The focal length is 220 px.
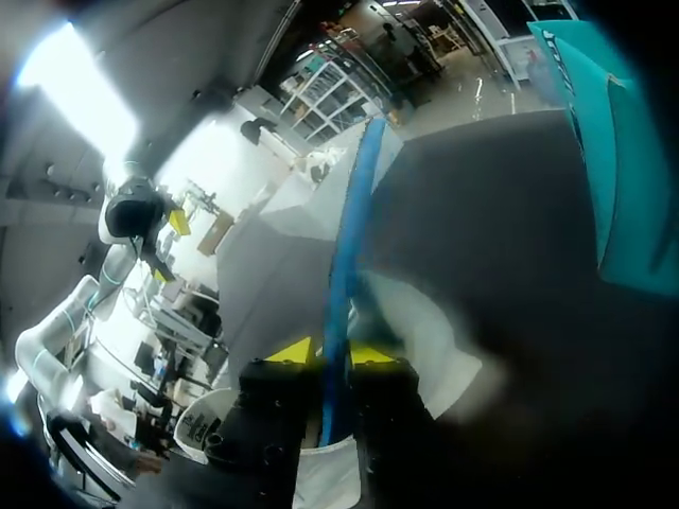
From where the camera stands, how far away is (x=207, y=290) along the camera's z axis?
386.2 centimetres

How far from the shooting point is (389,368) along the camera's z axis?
0.07m

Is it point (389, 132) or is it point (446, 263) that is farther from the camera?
point (389, 132)

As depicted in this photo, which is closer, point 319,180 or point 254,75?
point 319,180

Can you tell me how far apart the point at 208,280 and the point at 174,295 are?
816mm

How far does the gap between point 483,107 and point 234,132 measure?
4.51 m

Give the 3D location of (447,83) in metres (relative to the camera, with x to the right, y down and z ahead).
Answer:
(1.969, -2.996, 2.595)

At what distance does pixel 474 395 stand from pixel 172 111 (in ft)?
17.09

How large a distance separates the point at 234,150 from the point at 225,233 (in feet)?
5.95

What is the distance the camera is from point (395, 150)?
17.71 inches

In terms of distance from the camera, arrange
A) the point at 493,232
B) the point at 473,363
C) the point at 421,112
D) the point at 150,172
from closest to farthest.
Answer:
the point at 473,363 → the point at 493,232 → the point at 421,112 → the point at 150,172

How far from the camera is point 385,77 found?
2.67 m

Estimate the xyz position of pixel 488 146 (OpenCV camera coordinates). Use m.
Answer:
(0.238, -0.169, 0.250)

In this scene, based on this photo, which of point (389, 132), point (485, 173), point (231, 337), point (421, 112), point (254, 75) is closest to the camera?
point (485, 173)

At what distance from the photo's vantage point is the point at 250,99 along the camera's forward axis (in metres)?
3.96

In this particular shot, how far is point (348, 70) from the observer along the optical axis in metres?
2.43

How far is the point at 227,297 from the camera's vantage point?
828 mm

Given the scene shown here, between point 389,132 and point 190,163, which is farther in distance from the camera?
point 190,163

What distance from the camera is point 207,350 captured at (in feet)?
5.32

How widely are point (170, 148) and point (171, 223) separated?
4.72 meters

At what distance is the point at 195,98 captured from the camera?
124.59 inches

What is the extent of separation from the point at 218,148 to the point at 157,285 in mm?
3485

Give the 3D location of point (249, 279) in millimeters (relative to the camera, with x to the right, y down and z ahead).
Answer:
(-280, 75, 719)
